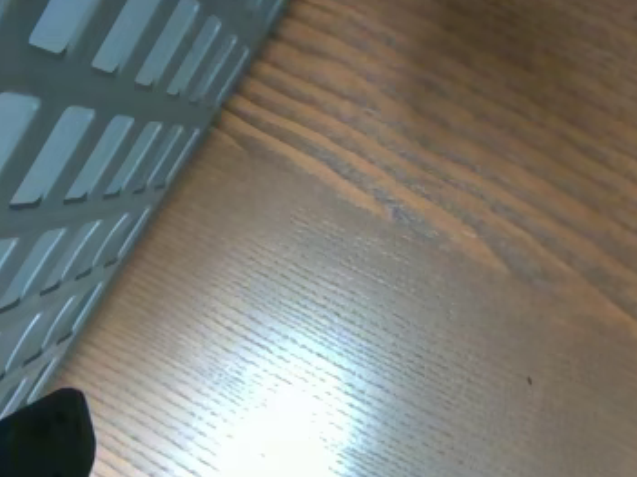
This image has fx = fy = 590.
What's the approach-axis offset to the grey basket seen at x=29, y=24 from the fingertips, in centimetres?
3.6
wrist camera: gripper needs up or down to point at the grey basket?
up
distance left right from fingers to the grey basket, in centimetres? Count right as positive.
-5.9
